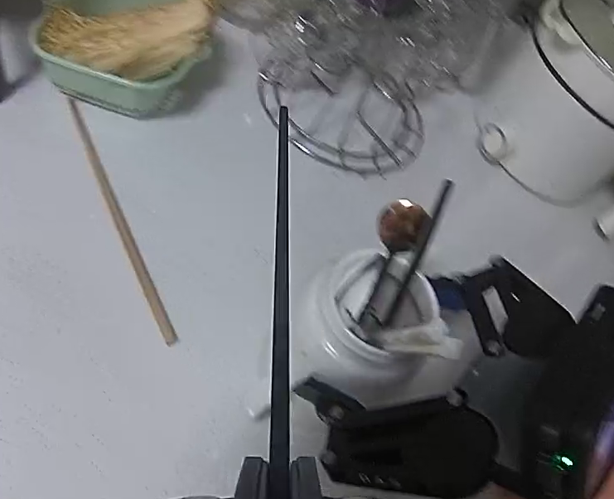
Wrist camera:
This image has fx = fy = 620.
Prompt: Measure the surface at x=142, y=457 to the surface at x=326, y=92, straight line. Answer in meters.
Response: around 0.395 m

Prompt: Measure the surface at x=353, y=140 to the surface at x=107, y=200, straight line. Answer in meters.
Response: around 0.241 m

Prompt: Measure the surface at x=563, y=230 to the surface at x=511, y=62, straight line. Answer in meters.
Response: around 0.186 m

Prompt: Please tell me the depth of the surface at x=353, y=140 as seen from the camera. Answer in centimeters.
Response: around 59.1 cm

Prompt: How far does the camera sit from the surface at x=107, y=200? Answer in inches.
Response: around 18.6 in

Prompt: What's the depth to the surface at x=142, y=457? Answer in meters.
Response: around 0.381 m

